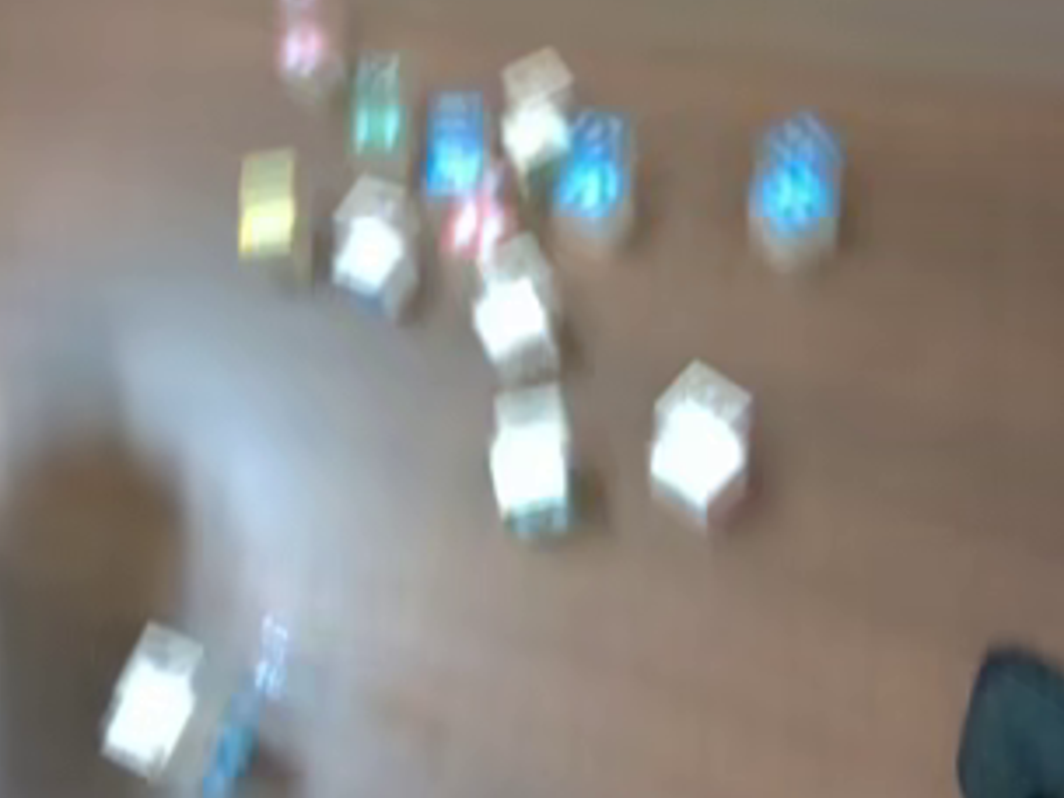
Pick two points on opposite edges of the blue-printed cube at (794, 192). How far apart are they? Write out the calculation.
True size ≈ 3.8 cm
Endpoints: (750, 192), (838, 192)
Size in pixels = 838 - 750 = 88 px
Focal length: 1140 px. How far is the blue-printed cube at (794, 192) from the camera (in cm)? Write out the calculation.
Distance = focal length · true size / size in pixels = 1140 · 3.8 / 88 = 49.2 cm
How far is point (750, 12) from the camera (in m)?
0.59
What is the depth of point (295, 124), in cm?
66.5
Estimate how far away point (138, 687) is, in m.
0.47
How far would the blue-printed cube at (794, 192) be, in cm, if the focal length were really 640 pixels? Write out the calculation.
Distance = focal length · true size / size in pixels = 640 · 3.8 / 88 = 27.6 cm
